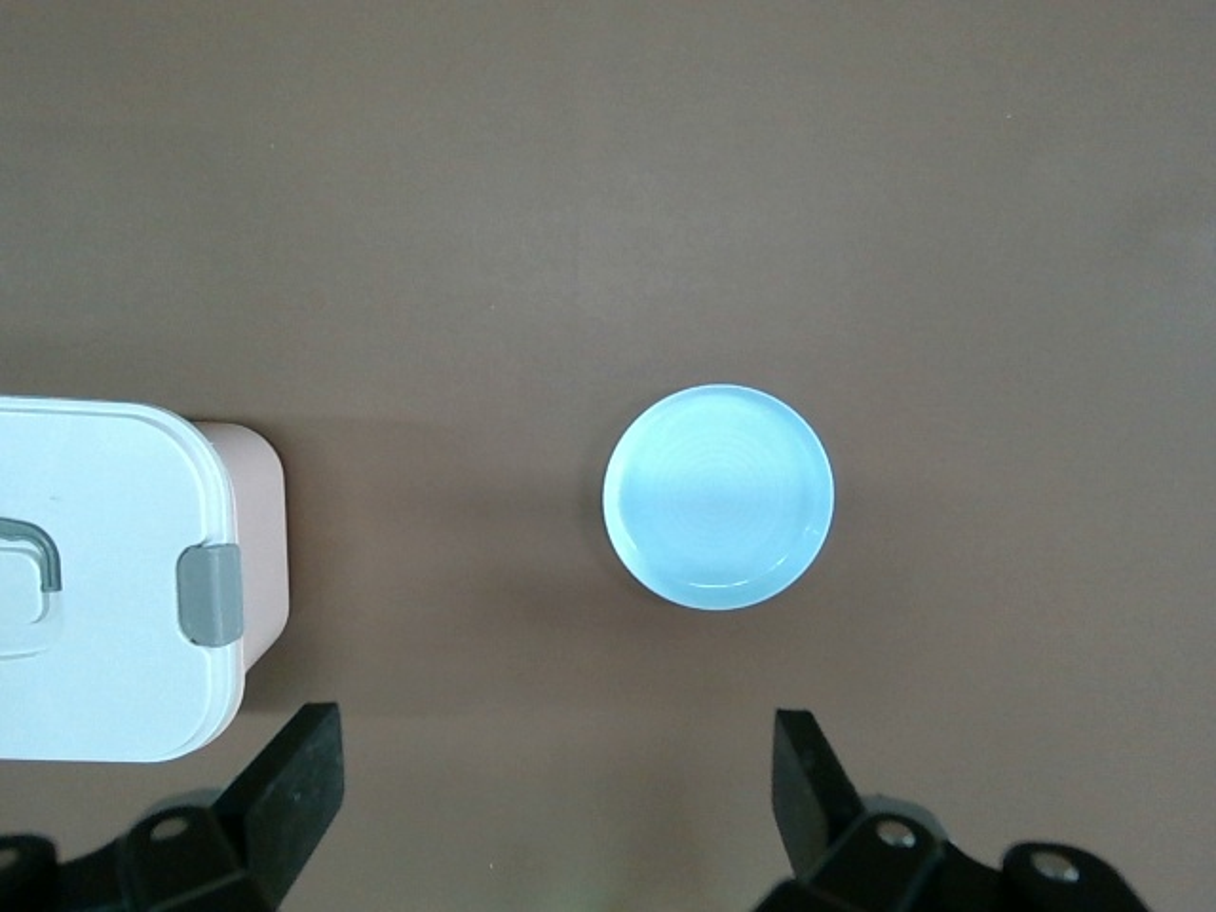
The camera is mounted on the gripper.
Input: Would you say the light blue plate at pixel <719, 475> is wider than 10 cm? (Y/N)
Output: Y
